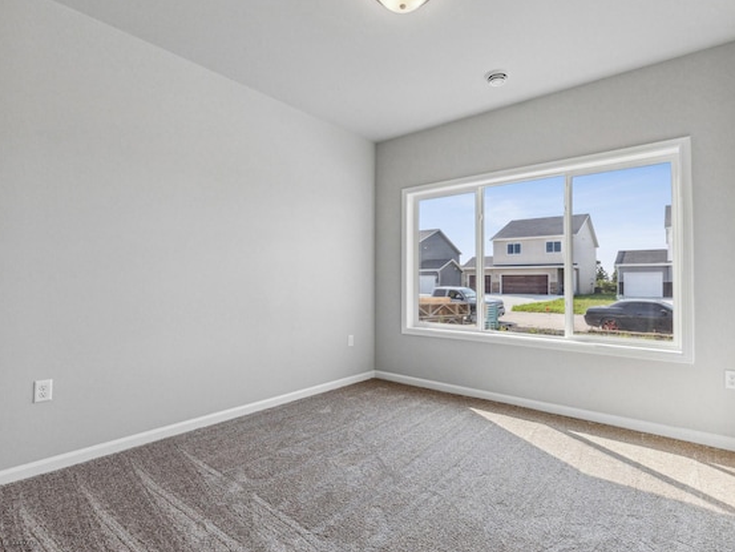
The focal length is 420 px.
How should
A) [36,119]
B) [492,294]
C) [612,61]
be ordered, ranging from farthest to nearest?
1. [492,294]
2. [612,61]
3. [36,119]

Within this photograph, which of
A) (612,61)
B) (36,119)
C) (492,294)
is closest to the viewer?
(36,119)

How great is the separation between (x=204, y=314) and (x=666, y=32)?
3.55 m

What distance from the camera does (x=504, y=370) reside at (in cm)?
359

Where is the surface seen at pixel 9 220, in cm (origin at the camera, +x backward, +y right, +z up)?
(-229, -187, 29)

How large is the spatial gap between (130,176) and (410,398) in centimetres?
275

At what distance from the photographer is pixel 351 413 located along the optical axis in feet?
11.0

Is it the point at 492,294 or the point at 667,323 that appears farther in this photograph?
the point at 492,294

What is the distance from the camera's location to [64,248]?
2472mm

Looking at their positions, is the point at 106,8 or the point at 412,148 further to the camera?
the point at 412,148

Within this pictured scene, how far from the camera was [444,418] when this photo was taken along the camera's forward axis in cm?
322

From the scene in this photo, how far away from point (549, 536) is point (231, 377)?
2.40 m

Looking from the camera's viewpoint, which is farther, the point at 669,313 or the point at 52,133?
the point at 669,313

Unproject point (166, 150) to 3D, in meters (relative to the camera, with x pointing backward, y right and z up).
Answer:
(-2.92, -1.35, 0.85)

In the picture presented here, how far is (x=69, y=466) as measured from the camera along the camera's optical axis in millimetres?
2458

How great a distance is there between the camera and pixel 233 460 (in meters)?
2.52

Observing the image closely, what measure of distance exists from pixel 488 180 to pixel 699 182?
1.57 m

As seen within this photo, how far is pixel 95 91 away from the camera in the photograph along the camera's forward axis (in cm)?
260

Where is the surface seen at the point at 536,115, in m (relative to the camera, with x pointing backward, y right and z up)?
(-3.42, 1.40, 1.33)

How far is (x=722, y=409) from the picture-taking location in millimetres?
2591

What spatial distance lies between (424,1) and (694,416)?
121 inches

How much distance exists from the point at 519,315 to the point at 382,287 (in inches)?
58.1

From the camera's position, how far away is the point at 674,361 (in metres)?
2.75
